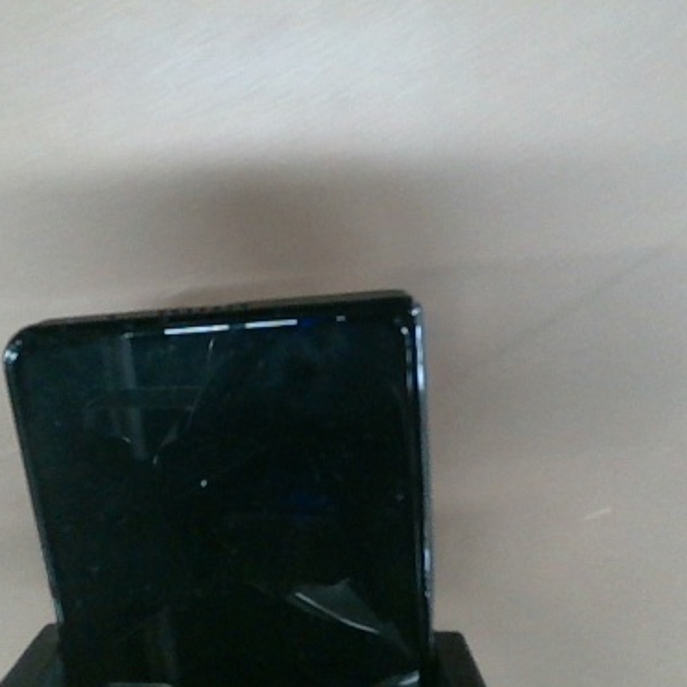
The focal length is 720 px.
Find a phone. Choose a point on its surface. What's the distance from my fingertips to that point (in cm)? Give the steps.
Where the fingertips would meet: at (260, 656), depth ≈ 16.4 cm
Phone: at (226, 457), depth ≈ 12.1 cm
Ahead = object depth − fingertip depth = 12.1 − 16.4 = -4.3 cm
Right of the fingertips ≈ -0.3 cm
Down from the fingertips ≈ -4.9 cm
Distance = √(ahead² + right² + down²) = √((-4.3)² + (-0.3)² + (-4.9)²) = 6.5 cm
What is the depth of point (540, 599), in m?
0.21
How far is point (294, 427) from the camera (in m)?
0.12
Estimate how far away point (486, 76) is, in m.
0.17
